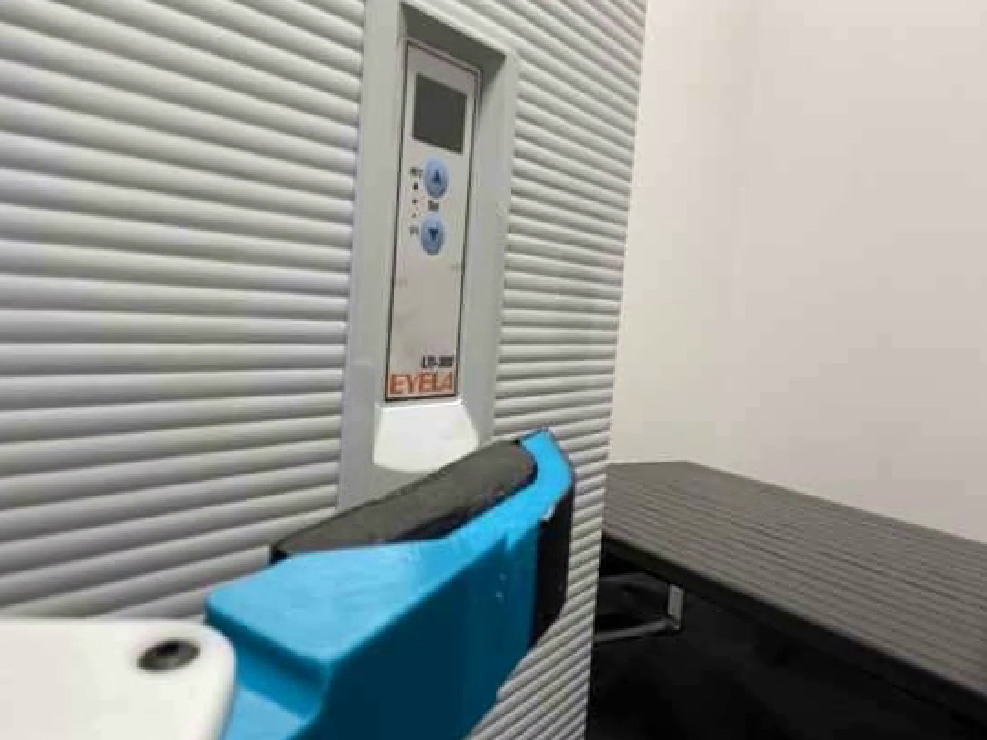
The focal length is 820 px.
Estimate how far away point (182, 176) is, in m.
0.204
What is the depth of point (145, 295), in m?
0.200
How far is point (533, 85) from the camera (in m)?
0.316
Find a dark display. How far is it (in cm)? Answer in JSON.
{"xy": [442, 107], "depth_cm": 27.8}
